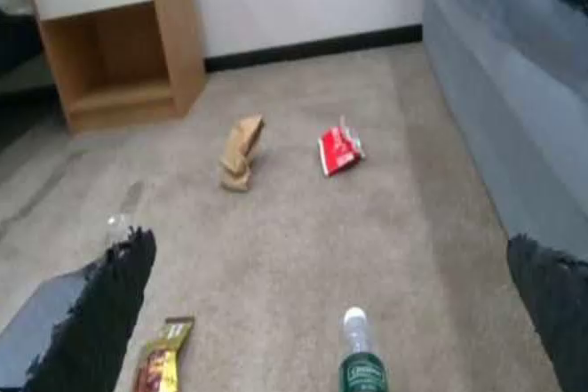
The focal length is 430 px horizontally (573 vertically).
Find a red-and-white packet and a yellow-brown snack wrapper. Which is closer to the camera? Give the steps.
Red-and-white packet: at (338, 150), depth ≈ 102.9 cm
Yellow-brown snack wrapper: at (157, 390), depth ≈ 59.0 cm
Comparison: 59.0 < 102.9
Closer: yellow-brown snack wrapper
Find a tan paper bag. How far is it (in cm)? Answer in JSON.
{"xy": [242, 152], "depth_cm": 99.9}
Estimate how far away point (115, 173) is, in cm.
118.9
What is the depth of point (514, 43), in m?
0.583
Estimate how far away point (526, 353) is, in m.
0.569
